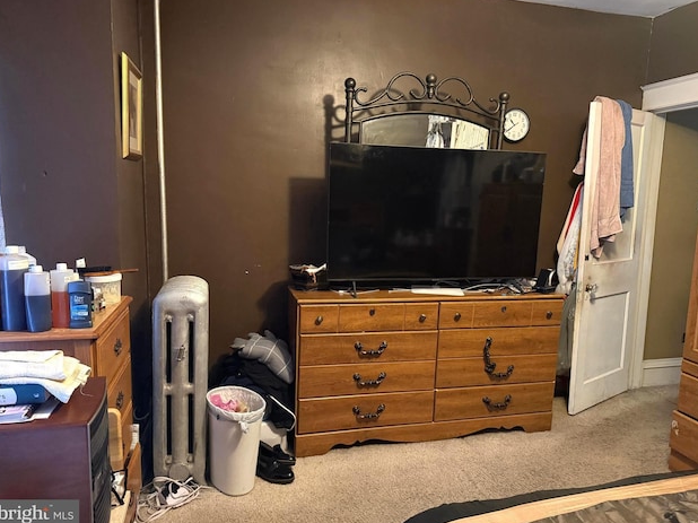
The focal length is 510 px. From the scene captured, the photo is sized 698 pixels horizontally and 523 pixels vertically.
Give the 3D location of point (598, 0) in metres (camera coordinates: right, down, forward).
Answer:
(1.51, -1.58, 3.08)

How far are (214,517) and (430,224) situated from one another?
175 cm

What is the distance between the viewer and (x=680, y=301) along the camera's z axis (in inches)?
149

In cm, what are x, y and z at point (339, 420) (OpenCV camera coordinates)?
(-5, 82, 265)

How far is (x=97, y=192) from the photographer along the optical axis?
81.8 inches

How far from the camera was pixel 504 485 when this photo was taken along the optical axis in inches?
95.6

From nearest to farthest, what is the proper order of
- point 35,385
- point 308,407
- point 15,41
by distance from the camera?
1. point 35,385
2. point 15,41
3. point 308,407

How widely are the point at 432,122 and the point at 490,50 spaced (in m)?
0.61

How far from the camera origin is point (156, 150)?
2.72 m

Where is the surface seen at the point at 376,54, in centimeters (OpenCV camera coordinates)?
(16, -120, 296)

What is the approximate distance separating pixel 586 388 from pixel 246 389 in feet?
7.09

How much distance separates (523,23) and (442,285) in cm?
170

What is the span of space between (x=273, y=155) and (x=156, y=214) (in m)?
0.72

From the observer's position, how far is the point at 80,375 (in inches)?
52.8

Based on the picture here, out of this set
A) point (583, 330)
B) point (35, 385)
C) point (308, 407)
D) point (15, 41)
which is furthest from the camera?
point (583, 330)

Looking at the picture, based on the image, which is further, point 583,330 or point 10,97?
point 583,330

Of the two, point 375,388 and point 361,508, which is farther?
point 375,388

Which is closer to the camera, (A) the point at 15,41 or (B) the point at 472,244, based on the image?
(A) the point at 15,41

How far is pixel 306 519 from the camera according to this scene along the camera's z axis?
2.16 m

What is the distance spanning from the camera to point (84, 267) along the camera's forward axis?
183 cm

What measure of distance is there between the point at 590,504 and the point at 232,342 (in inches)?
85.1

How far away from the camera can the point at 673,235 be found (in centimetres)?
367

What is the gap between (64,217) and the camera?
2071mm
